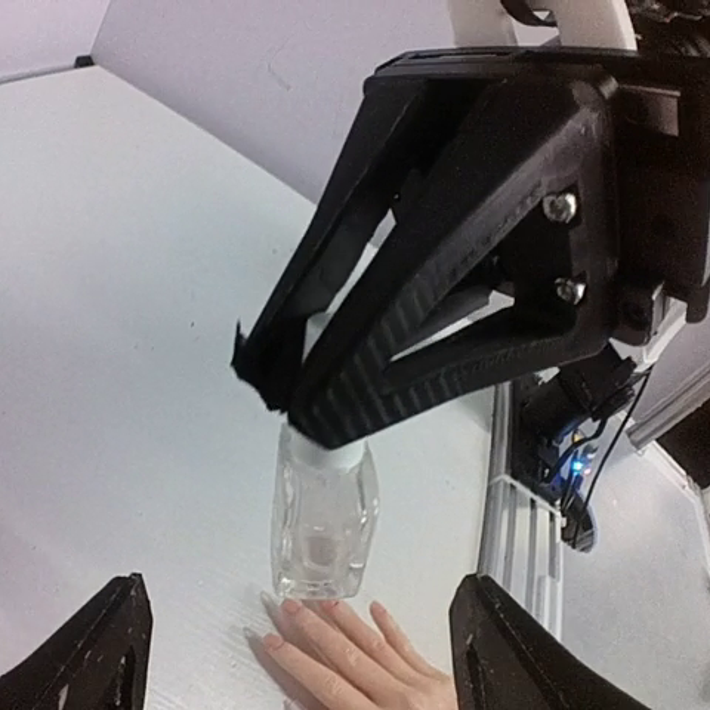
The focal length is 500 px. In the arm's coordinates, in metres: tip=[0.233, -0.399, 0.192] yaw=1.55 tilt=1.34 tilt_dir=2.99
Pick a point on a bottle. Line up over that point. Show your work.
Bottle: at (327, 488)
Spot straight below the gripper: (127, 695)
Offset right in the picture ≈ -0.002 m
Offset up in the picture ≈ 0.021 m
Picture right, in the arm's axes = (cos(yaw), sin(yaw)) = (cos(1.55), sin(1.55)) = (0.021, 1.000)
Picture up, in the arm's axes = (-sin(yaw), cos(yaw)) = (-1.000, 0.021)
Move = offset right · picture right + offset up · picture up = -0.002 · (0.021, 1.000) + 0.021 · (-1.000, 0.021) = (-0.021, -0.002) m
Target = tip + move = (0.233, -0.399) + (-0.021, -0.002) = (0.212, -0.401) m
Length of the move = √((-0.021)² + (-0.002)²) = 0.021 m
Already lined up (within 0.02 m)? 0.021 ≥ 0.02, so no
